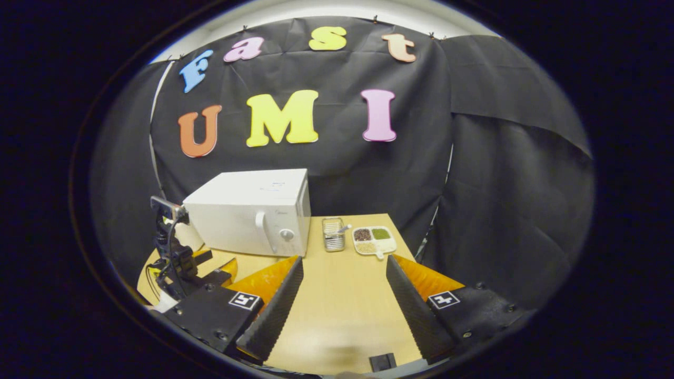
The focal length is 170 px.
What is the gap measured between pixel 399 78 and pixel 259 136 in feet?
2.57

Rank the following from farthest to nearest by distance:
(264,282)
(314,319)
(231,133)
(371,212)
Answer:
1. (371,212)
2. (231,133)
3. (314,319)
4. (264,282)

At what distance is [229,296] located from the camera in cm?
6.0

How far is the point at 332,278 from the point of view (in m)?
0.45

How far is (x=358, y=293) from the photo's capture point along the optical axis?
397mm

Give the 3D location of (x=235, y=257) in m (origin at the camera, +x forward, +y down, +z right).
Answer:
(0.497, 0.264, -0.376)

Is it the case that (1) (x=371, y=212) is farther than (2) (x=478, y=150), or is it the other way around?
(1) (x=371, y=212)

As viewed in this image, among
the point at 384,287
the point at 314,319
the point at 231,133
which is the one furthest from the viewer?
the point at 231,133

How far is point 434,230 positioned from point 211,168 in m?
1.48

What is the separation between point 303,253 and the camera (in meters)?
0.53

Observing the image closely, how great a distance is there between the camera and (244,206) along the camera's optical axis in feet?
1.38

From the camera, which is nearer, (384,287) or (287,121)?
(384,287)

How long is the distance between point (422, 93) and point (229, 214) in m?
1.06

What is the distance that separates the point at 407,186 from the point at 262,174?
757 mm

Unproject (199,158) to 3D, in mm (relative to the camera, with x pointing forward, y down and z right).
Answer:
(693, -225, -777)

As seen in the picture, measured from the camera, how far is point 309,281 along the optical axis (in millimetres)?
440

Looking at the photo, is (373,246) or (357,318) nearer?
(357,318)

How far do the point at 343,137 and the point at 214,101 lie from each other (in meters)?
0.74

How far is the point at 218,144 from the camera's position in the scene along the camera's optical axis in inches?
26.92

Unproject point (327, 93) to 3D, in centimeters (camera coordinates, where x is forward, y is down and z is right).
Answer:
(67.4, -54.5, -5.1)

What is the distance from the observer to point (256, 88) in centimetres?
59.5

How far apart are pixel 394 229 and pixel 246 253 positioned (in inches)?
24.29

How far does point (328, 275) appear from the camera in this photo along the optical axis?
1.533 ft
